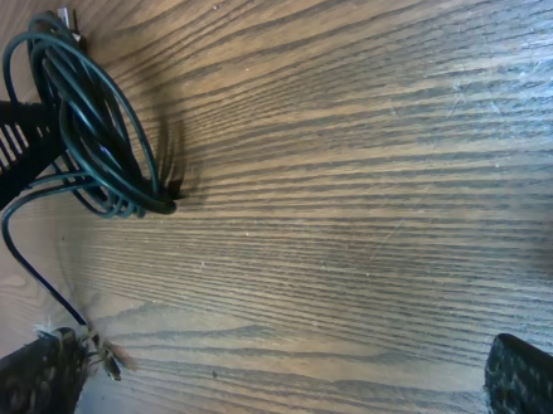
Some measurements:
> How much is the distance from point (x=232, y=113) to point (x=432, y=374) (inches)? Leave out the unit.
5.1
> Could you tell me how far apart point (x=219, y=312) and point (x=163, y=33) really are (inches)? Leave out the unit.
5.7
> What's the depth of point (x=163, y=33) in this frame (inches)? Leave out the unit.
7.9
> If you measured straight from point (x=401, y=359) to point (x=168, y=151) with a ruler, what would you get (inches)? Leave out the unit.
6.0
> Pick the nearer of point (x=432, y=374) and point (x=141, y=106).
point (x=432, y=374)
> 6 inches: is point (x=219, y=312) farther than that from the camera? (yes/no)
yes
> farther from camera: point (x=401, y=359) or point (x=168, y=151)?
point (x=168, y=151)
> Along the viewing direction, how far away is point (x=232, y=113) (inches)? Leave out the unit.
7.1
